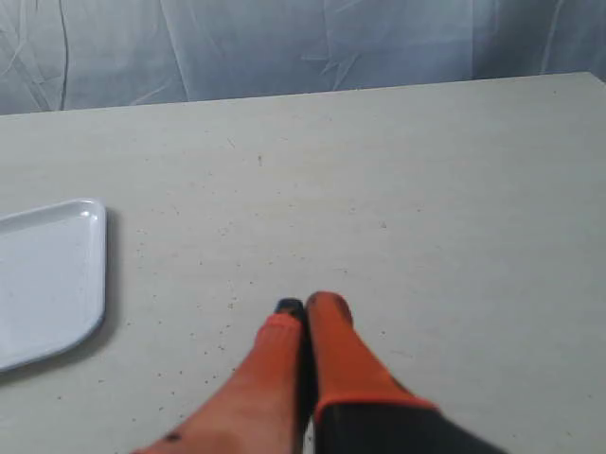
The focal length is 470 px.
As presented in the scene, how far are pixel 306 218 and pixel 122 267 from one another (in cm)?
16.4

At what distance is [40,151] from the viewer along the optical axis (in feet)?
1.921

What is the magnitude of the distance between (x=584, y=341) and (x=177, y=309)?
279 millimetres

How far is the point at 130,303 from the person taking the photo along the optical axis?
36.1 cm

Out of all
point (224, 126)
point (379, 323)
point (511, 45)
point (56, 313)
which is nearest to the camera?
point (379, 323)

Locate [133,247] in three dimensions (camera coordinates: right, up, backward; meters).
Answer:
(-0.150, -0.036, -0.417)

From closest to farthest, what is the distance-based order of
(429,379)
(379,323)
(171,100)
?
(429,379), (379,323), (171,100)

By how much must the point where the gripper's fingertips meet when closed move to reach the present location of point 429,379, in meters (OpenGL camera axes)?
(0.077, -0.073, -0.169)

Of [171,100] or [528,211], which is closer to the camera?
[528,211]

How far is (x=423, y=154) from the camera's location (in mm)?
503

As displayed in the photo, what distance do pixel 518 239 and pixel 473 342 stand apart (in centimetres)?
11.7

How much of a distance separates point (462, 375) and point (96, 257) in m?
0.305

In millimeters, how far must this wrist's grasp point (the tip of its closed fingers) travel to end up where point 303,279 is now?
248

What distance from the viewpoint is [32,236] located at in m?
0.441

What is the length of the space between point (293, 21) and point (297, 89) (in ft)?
0.358

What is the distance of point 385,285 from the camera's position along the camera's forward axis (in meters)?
0.355

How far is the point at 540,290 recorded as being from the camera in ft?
1.113

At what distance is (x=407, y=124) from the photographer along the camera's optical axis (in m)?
0.563

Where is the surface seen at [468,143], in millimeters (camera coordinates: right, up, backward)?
(183, 70, -516)

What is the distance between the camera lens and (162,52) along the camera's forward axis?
2.485ft

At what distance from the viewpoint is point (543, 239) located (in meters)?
0.382

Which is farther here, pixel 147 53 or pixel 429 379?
pixel 147 53

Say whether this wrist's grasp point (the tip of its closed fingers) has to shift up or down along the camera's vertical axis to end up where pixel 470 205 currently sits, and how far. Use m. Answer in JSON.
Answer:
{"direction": "up", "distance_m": 0.035}

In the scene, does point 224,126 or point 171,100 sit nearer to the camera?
point 224,126

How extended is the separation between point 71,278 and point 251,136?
0.266 m

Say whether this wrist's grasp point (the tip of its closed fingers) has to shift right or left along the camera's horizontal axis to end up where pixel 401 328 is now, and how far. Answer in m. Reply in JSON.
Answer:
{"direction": "right", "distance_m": 0.066}

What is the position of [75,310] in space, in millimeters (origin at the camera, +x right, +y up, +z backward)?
(-173, -79, -360)
